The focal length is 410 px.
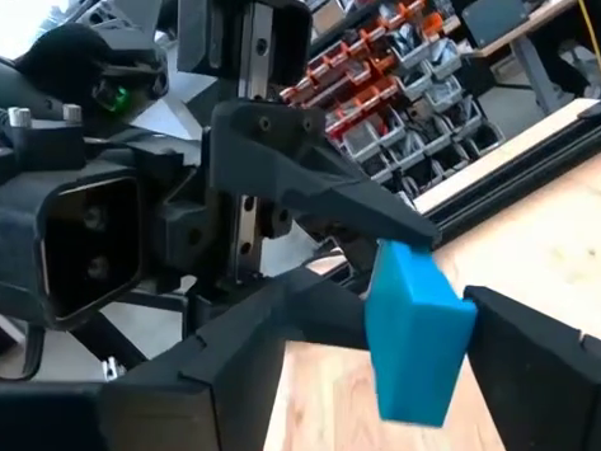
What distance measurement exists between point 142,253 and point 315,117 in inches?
3.43

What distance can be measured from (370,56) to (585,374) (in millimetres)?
2060

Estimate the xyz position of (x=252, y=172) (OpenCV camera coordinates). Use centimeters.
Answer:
(-1.6, -1.8, 14.1)

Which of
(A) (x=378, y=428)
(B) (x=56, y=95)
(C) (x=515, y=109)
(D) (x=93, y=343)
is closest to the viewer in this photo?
(B) (x=56, y=95)

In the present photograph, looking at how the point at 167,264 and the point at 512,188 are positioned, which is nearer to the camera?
the point at 167,264

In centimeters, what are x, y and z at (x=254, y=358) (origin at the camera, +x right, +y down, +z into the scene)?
(-0.8, 2.5, 7.8)

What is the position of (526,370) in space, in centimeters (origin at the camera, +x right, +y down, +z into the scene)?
(4.2, 2.7, 7.2)

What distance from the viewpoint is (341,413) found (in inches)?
14.33

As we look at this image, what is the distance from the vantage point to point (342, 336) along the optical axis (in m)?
0.142

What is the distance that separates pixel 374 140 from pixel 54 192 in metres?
2.004

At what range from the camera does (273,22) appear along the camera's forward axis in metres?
0.165

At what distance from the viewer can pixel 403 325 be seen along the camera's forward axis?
0.091 meters

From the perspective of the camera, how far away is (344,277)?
1.768 feet

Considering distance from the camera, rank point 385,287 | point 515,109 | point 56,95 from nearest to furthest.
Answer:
point 385,287 → point 56,95 → point 515,109

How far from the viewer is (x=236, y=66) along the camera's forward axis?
15.6cm

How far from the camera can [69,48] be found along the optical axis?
195mm

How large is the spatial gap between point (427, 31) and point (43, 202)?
2017 millimetres

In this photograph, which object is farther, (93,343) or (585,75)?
(585,75)

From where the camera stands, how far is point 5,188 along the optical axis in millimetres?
127

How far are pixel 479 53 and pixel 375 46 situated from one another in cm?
46.9

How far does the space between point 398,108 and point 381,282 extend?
6.599 feet

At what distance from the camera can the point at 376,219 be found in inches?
4.94
